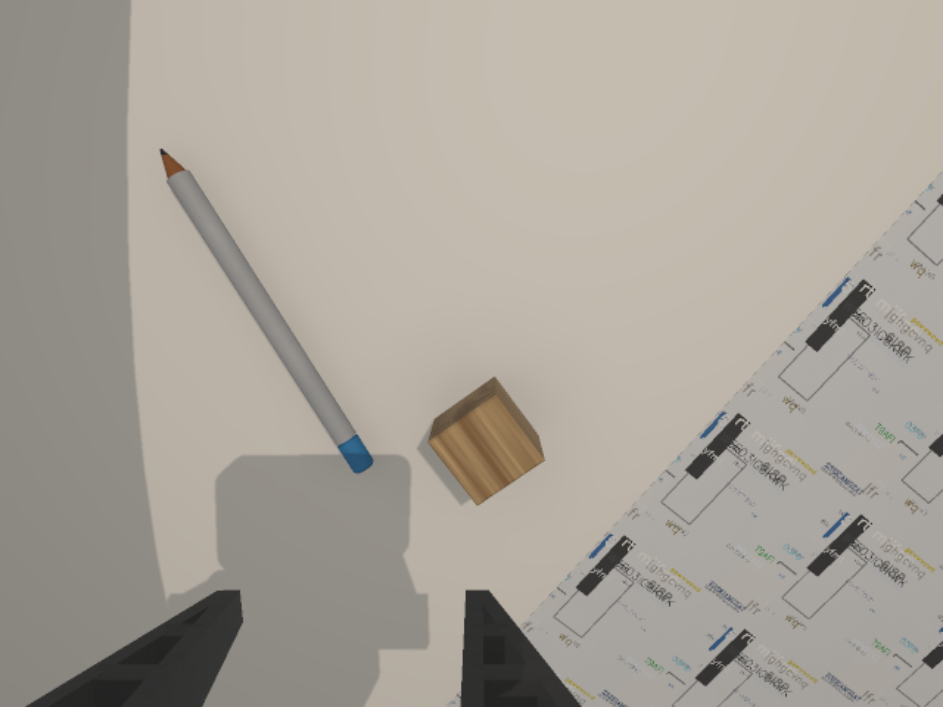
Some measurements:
The gripper is lined up with the pen once it moves 2.2 in left and 1.1 in up.
The forward distance from the fingertips along the gripper's axis to the cube is 4.2 in.
For the fingertips to be even with the sheet of paper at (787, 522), the arm must advance 5.2 in.
Along where the gripper points, the separation between its tips and the spot at (847, 656) is 5.2 in.
